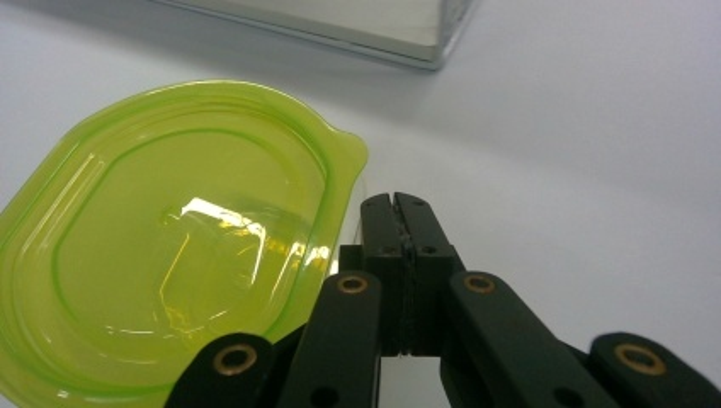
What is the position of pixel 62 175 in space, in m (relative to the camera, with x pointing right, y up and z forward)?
(-0.156, 0.015, 0.193)

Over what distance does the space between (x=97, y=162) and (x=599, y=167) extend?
0.250 meters

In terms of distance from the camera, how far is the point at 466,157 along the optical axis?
176 millimetres

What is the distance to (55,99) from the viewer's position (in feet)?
0.751

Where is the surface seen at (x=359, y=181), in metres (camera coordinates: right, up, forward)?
(0.000, 0.011, 0.175)

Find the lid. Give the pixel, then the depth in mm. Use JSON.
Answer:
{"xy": [169, 247], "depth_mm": 169}

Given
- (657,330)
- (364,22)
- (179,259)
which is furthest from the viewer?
(364,22)

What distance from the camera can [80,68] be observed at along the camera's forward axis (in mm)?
241

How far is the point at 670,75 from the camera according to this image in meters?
0.187

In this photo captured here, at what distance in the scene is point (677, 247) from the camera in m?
0.146

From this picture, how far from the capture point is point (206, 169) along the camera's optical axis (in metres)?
0.185

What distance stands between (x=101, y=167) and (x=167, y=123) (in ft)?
0.134

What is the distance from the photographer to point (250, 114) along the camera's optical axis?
7.58 inches

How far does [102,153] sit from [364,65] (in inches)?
5.97

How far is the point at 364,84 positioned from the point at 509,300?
0.541ft

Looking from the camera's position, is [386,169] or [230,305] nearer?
[230,305]

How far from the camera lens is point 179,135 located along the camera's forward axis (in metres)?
0.196

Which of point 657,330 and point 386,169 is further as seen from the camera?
point 386,169
